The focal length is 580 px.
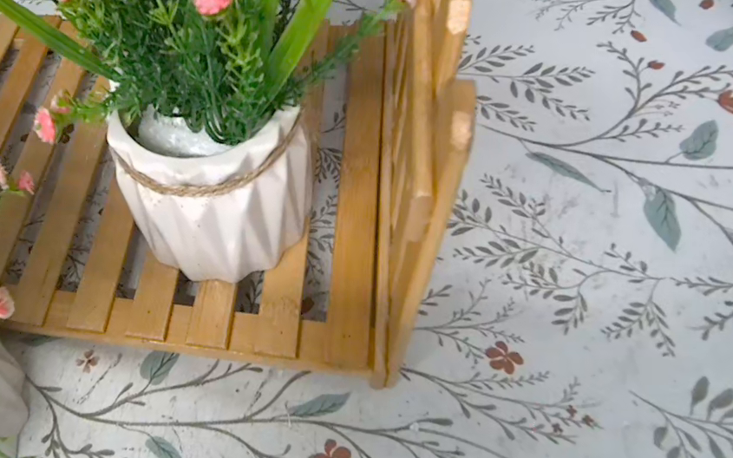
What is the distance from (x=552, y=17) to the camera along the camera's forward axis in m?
0.424

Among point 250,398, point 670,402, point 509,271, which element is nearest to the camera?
point 250,398

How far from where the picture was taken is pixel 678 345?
309 millimetres

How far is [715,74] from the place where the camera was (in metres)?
0.402

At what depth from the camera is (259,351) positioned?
0.266m

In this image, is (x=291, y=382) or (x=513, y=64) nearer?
(x=291, y=382)

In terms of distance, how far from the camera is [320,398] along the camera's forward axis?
0.278 meters

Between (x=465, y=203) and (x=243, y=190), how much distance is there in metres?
0.148

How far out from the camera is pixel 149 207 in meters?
0.235

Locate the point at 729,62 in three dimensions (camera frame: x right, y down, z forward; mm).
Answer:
(207, -94, 407)

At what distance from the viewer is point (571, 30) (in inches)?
16.42

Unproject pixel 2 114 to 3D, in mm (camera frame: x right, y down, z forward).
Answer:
(-232, -68, 328)

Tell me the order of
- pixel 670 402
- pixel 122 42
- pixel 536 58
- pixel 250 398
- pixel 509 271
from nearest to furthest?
pixel 122 42 < pixel 250 398 < pixel 670 402 < pixel 509 271 < pixel 536 58

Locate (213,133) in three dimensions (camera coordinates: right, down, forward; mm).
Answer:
(-62, -35, 223)

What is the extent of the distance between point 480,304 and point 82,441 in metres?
0.202

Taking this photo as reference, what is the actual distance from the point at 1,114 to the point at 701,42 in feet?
1.447

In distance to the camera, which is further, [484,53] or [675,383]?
[484,53]

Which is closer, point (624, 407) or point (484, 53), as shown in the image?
point (624, 407)

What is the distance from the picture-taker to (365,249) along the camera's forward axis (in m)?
0.299

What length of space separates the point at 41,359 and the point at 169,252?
91 mm

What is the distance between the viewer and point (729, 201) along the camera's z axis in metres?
0.353

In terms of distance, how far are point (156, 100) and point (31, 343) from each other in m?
0.152

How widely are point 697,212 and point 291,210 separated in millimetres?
214
